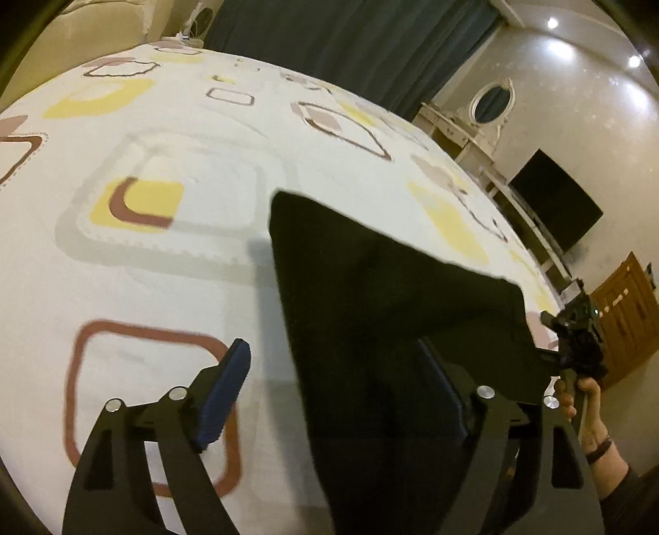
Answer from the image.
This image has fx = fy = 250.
Which has the larger distance to the camera, the spot at pixel x=468, y=122 or the spot at pixel x=194, y=397?
the spot at pixel x=468, y=122
Does the camera see the black pants at x=391, y=313 at a greater distance than the spot at pixel x=295, y=69?
no
Which is closer to where the photo was taken from, the patterned bed sheet at x=165, y=255 or the spot at pixel x=498, y=89?
the patterned bed sheet at x=165, y=255
depth of the spot at pixel x=353, y=86
I need it in cm.
about 231.1 cm
What's the camera depth reading for the spot at pixel x=370, y=450 (cm)?
about 11.4 cm
Depth reading at the spot at pixel x=162, y=172 (cm)?
about 19.7 cm
distance the spot at pixel x=370, y=450 and the patterned bed sheet at x=165, y=255
I need it in cm.
about 18.3 cm
What's the distance between the black pants at x=391, y=313 and the spot at pixel x=353, y=86 (cm)?
about 306.3 cm
